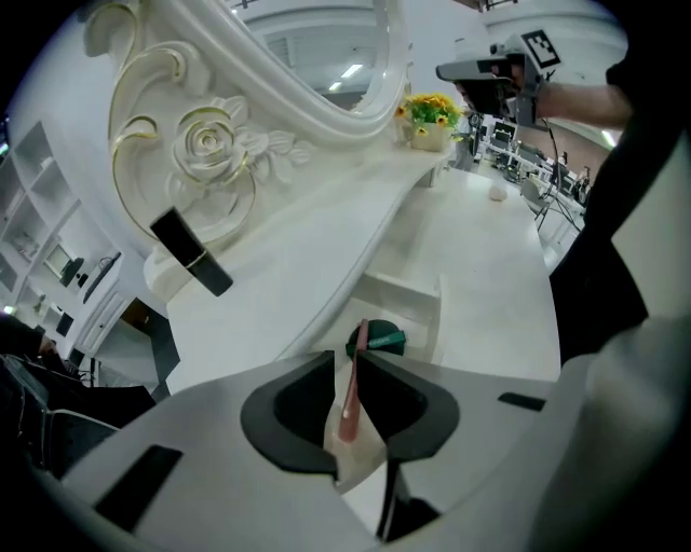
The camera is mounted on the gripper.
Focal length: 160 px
- Depth of pixel column 209, row 165 from the viewer?
- About 3.7in
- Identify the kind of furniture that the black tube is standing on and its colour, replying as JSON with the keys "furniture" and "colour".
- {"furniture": "dressing table", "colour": "white"}
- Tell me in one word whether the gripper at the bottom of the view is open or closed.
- Open
- Is it pixel column 261, row 229 or the small open drawer at column 416, row 294 that's closer to the camera?
- The small open drawer at column 416, row 294
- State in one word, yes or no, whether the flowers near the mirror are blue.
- No
